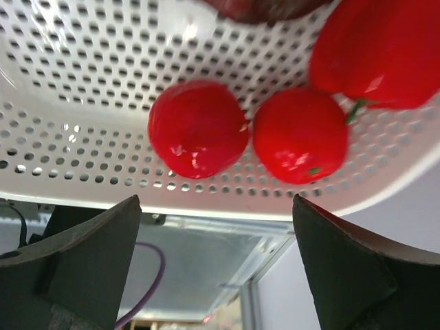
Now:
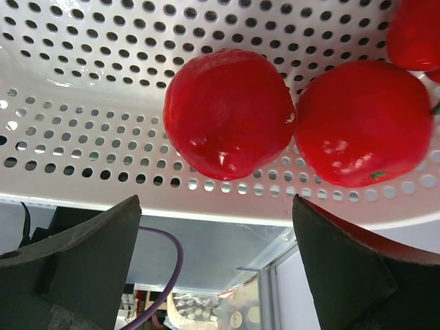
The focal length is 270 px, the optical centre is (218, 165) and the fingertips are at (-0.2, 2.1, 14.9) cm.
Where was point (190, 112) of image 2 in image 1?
[168, 124]
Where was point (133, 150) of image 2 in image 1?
[123, 160]
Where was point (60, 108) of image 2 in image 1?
[62, 127]
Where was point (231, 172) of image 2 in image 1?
[201, 171]
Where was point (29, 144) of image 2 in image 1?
[35, 155]
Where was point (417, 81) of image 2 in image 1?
[337, 102]
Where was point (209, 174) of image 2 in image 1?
[184, 173]
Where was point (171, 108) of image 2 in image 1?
[153, 122]
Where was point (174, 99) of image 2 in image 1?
[156, 115]
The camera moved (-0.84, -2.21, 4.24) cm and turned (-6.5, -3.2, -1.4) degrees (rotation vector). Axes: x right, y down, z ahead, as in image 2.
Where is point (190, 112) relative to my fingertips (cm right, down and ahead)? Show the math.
In image 1: (168, 124)
Lens distortion: small
Without the rotation = (168, 124) rotated by (6.5, 3.2, 1.4) degrees = (184, 91)
Disparity in y = 91 - 112 = -21 px
Pixels from centre = 91 - 165 = -74 px
Depth = (focal length × move down - pixels from centre × move ahead) / disparity = (270 × (-2.21) - (-74) × 4.24) / (-21) = (-596.7 - (-313.76)) / (-21) = -282.94 / (-21) = 13.5 cm
Right of the camera = (x - centre x) × depth / focal length = (190 - 218) × 13.5 / 270 = -1.4 cm
Down from the camera = (y - centre y) × depth / focal length = (112 - 165) × 13.5 / 270 = -2.6 cm
From the fingertips = (right, down, depth) - fingertips = (-1.4, -2.6, 13.5) - (-0.2, 2.1, 14.9) = (-1.2, -4.7, -1.4) cm
Between the fingers? no
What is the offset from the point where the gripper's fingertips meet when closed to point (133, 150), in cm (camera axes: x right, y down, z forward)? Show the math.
In image 1: (123, 160)
Lens distortion: small
Without the rotation = (123, 160) rotated by (6.5, 3.2, 1.4) degrees = (139, 127)
Disparity in y = 127 - 150 = -23 px
Pixels from centre = 127 - 165 = -38 px
Depth = (focal length × move down - pixels from centre × move ahead) / disparity = (270 × (-2.21) - (-38) × 4.24) / (-23) = (-596.7 - (-161.12)) / (-23) = -435.58 / (-23) = 18.9 cm
Right of the camera = (x - centre x) × depth / focal length = (133 - 218) × 18.9 / 270 = -5.9 cm
Down from the camera = (y - centre y) × depth / focal length = (150 - 165) × 18.9 / 270 = -1.1 cm
From the fingertips = (right, down, depth) - fingertips = (-5.9, -1.1, 18.9) - (-0.2, 2.1, 14.9) = (-5.7, -3.2, 4.0) cm
Between the fingers? no
